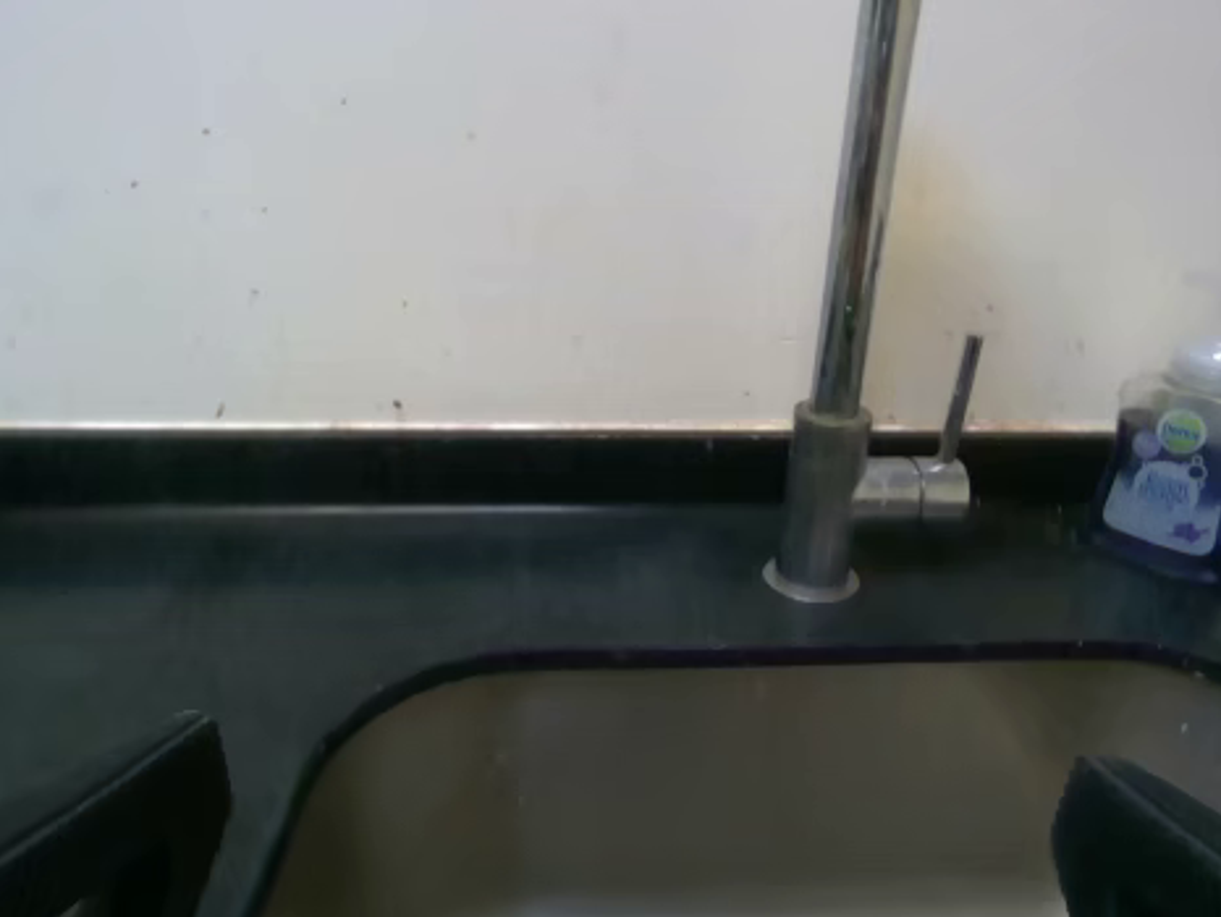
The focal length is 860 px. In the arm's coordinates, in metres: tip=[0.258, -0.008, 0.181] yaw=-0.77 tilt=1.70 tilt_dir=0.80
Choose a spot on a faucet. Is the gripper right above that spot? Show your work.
Faucet: at (855, 289)
Where the gripper would land: below the picture
Offset right in the picture ≈ 0.064 m
Offset up in the picture ≈ 0.263 m
Picture right, in the arm's axes = (cos(yaw), sin(yaw)) = (cos(-0.77), sin(-0.77)) = (0.718, -0.696)
Picture up, in the arm's axes = (-sin(yaw), cos(yaw)) = (0.696, 0.718)
Move = offset right · picture right + offset up · picture up = 0.064 · (0.718, -0.696) + 0.263 · (0.696, 0.718) = (0.229, 0.144) m
New position = tip + move = (0.258, -0.008) + (0.229, 0.144) = (0.487, 0.136) m
Length of the move = √(0.229² + 0.144²) = 0.271 m
Lined up (within 0.02 m)? 0.271 ≥ 0.02, so no
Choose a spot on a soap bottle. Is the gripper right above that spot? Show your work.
Soap bottle: at (1175, 472)
Where the gripper would land: below the picture
Offset right in the picture ≈ 0.222 m
Offset up in the picture ≈ 0.292 m
Picture right, in the arm's axes = (cos(yaw), sin(yaw)) = (cos(-0.77), sin(-0.77)) = (0.718, -0.696)
Picture up, in the arm's axes = (-sin(yaw), cos(yaw)) = (0.696, 0.718)
Move = offset right · picture right + offset up · picture up = 0.222 · (0.718, -0.696) + 0.292 · (0.696, 0.718) = (0.363, 0.055) m
New position = tip + move = (0.258, -0.008) + (0.363, 0.055) = (0.621, 0.047) m
Length of the move = √(0.363² + 0.055²) = 0.367 m
Lined up (within 0.02 m)? 0.367 ≥ 0.02, so no
